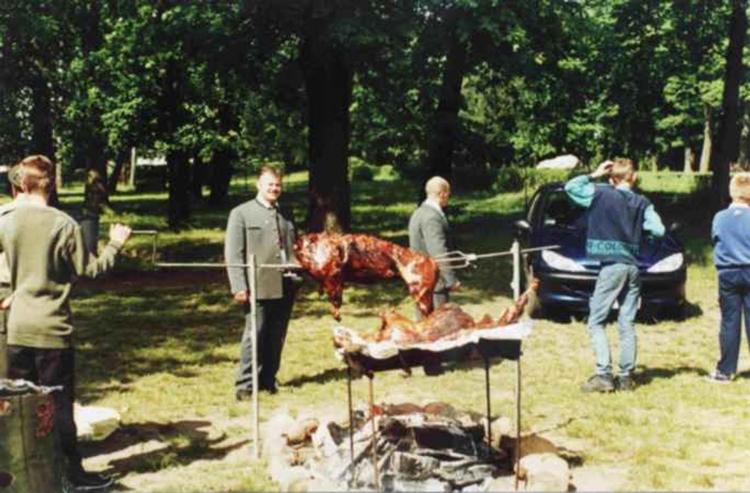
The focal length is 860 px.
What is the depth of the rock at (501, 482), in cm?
603.1
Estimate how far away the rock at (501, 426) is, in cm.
710.5
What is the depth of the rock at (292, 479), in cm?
593.4
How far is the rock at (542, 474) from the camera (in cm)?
593.8
